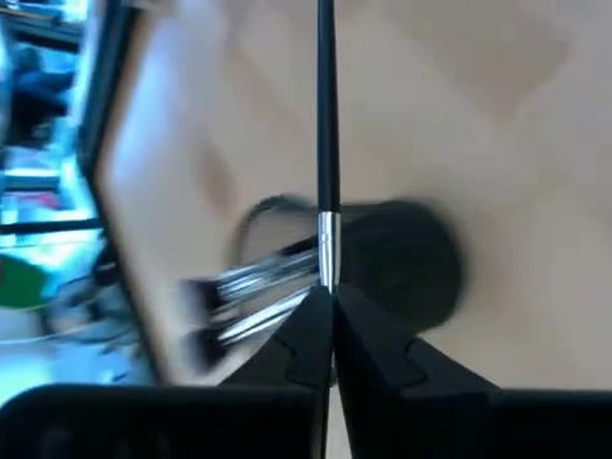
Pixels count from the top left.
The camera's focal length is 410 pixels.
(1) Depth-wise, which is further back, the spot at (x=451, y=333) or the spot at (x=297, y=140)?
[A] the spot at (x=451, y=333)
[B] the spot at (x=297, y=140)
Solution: [B] the spot at (x=297, y=140)
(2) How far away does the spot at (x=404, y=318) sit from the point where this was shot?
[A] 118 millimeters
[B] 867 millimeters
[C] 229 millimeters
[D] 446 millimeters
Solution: [C] 229 millimeters
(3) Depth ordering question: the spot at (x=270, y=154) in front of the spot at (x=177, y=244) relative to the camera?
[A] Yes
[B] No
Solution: [A] Yes
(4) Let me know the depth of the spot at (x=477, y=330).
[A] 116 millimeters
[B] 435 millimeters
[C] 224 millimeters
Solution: [C] 224 millimeters
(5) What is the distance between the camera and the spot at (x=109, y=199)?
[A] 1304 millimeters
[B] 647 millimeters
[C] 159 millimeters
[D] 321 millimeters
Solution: [B] 647 millimeters
